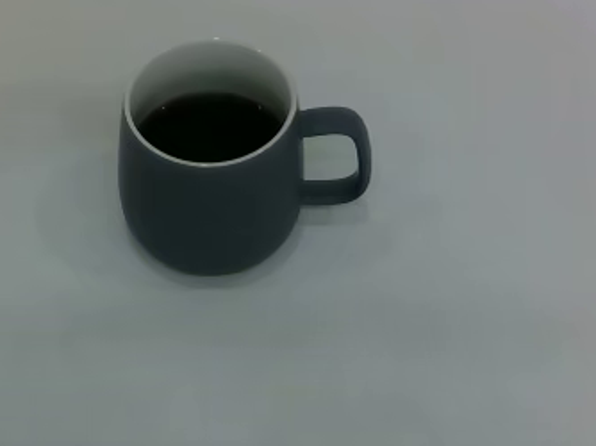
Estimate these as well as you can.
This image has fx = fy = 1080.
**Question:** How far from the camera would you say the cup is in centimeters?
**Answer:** 51.9 cm.

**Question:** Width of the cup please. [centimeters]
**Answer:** 10.1 cm.

